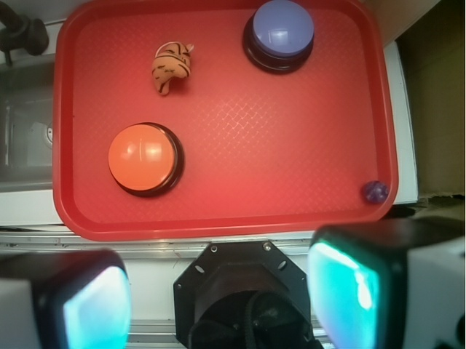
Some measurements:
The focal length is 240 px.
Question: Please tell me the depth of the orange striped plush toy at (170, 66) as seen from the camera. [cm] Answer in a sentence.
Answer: Looking through the camera, the orange striped plush toy at (170, 66) is about 27.2 cm away.

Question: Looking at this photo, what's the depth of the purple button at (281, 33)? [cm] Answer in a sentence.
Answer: The camera sees the purple button at (281, 33) at a depth of 27.7 cm.

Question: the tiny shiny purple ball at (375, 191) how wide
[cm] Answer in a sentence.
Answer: Width-wise, the tiny shiny purple ball at (375, 191) comes in at 3.0 cm.

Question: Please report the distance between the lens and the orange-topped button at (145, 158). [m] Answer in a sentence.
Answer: The distance from the camera to the orange-topped button at (145, 158) is 0.262 m.

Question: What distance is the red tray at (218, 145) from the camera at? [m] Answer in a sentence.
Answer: The camera sees the red tray at (218, 145) at a depth of 0.300 m.

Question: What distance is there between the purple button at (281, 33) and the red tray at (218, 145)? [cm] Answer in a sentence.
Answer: distance from the purple button at (281, 33) to the red tray at (218, 145) is roughly 15.2 cm

